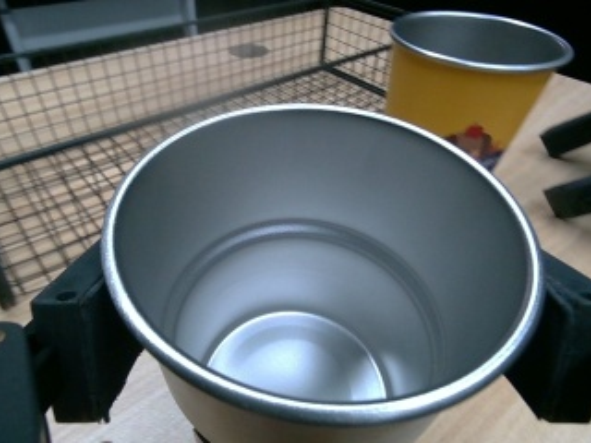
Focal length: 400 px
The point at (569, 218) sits 284 mm from the camera.
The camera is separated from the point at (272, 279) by 117 mm.
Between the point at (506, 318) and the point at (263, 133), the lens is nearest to the point at (506, 318).
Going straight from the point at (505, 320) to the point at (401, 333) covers 39 mm.
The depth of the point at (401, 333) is 104 mm.
